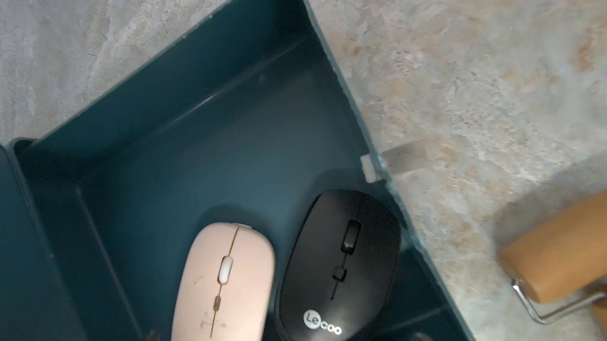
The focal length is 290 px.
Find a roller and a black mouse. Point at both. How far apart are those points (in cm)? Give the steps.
Roller: at (599, 233), depth: about 13.2 cm
Black mouse: at (336, 285), depth: about 15.7 cm
Gap in the image plane: about 12.1 cm
Depth gap = 15.7 - 13.2 = 2.5 cm
Straight-line distance = sqrt(gap in the image plane^2 + depth gap^2) = sqrt(12.1^2 + 2.5^2) = 12.4 cm
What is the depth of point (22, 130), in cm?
23.6
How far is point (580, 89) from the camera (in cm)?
15.5
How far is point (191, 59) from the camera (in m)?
0.161
